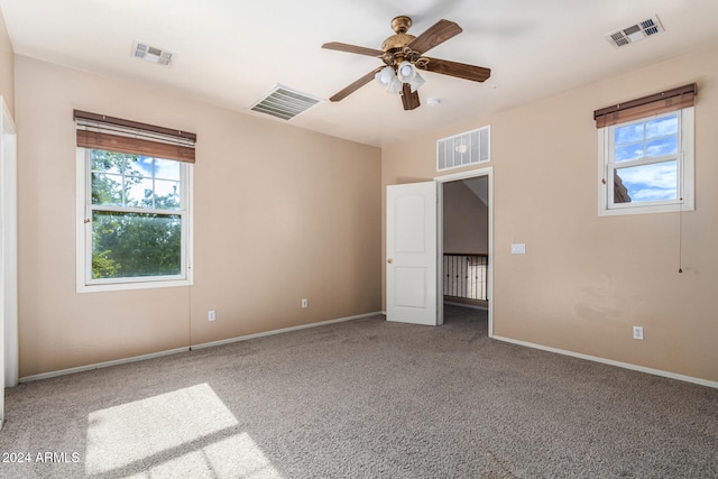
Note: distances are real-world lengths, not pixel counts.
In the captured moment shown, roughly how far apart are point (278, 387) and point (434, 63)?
2763 mm

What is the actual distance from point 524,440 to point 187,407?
2.25 meters

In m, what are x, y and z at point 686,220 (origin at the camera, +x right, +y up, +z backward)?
(2.77, 0.16, -2.95)

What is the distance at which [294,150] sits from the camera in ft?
15.4

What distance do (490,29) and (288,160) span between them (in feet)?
9.37

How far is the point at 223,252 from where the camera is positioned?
13.3 ft

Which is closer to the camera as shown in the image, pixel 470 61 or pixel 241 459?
pixel 241 459

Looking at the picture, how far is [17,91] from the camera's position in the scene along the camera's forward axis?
2.91 meters

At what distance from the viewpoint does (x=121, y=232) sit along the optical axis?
3441mm

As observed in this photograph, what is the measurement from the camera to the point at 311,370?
126 inches

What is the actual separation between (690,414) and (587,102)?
2.81 m

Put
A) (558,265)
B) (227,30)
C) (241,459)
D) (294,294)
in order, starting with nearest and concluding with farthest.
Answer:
1. (241,459)
2. (227,30)
3. (558,265)
4. (294,294)

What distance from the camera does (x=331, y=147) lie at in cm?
511

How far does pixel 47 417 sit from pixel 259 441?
59.7 inches

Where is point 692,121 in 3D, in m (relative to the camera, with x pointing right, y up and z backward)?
(2.80, 0.99, -2.91)

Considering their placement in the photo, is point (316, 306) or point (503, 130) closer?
point (503, 130)

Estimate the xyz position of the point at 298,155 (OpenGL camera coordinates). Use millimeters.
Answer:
(-820, 1150, -4750)

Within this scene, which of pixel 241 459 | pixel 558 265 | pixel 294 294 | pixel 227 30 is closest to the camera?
pixel 241 459

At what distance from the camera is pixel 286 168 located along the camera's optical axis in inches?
182

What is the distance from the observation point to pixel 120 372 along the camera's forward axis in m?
3.14

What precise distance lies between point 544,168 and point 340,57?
2500 mm

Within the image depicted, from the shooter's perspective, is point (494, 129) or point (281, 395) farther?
point (494, 129)

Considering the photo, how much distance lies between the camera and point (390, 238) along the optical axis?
5.31 m
